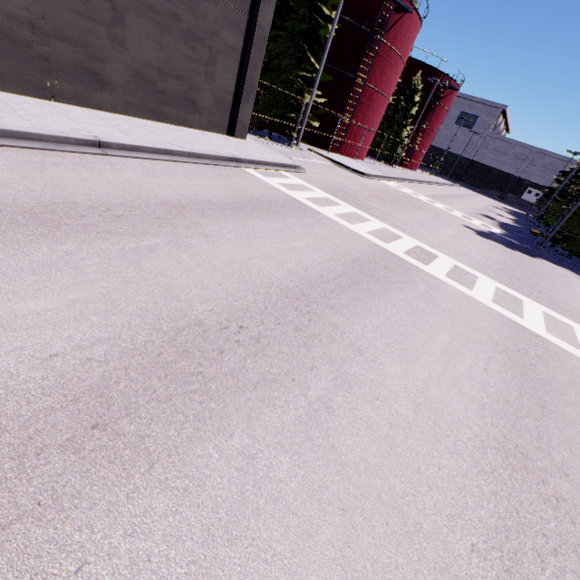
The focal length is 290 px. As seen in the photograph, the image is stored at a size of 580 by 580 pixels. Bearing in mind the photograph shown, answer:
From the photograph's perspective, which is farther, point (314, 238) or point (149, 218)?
point (314, 238)

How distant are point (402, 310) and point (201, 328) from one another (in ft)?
13.6

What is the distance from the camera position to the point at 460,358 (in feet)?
17.0

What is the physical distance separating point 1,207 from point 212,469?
5.20 metres

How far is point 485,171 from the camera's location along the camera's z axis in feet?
221

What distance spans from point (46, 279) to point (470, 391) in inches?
241

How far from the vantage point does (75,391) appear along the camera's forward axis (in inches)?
104

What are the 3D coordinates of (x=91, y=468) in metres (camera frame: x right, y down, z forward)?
(-1.52, 1.36, 2.21)

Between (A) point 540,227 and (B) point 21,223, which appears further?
(A) point 540,227

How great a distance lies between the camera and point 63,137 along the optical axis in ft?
24.0

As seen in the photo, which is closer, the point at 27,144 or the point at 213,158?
the point at 27,144

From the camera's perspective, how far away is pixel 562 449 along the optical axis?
4.06 meters

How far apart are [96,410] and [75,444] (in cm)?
30

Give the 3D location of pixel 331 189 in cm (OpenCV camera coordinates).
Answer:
(197, -479, 1388)

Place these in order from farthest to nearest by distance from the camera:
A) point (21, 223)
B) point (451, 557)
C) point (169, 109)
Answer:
point (169, 109)
point (21, 223)
point (451, 557)

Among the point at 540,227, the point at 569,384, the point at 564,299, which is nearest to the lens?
the point at 569,384

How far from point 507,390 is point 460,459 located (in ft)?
7.31

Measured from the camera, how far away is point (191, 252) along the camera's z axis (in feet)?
17.1

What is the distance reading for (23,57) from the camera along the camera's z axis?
8703mm

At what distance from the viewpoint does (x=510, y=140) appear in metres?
59.7

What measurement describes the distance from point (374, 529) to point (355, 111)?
31.2 m

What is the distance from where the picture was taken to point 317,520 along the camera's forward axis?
2.40m

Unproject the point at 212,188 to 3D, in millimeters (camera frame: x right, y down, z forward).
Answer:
(-2259, -2945, 8453)
